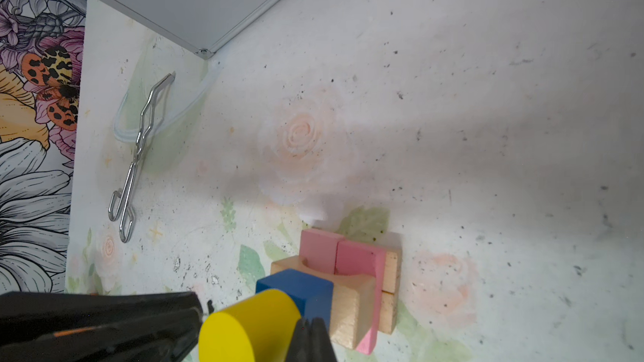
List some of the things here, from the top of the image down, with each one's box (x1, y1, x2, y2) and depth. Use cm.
- metal tongs: [108, 72, 175, 243], 38.2 cm
- pink block: [299, 228, 345, 274], 17.5 cm
- pink block: [335, 240, 386, 355], 16.2 cm
- natural wood block: [382, 248, 402, 294], 16.4 cm
- natural wood block: [270, 256, 376, 349], 13.0 cm
- blue block: [255, 269, 334, 330], 11.7 cm
- natural wood block: [378, 291, 397, 334], 16.4 cm

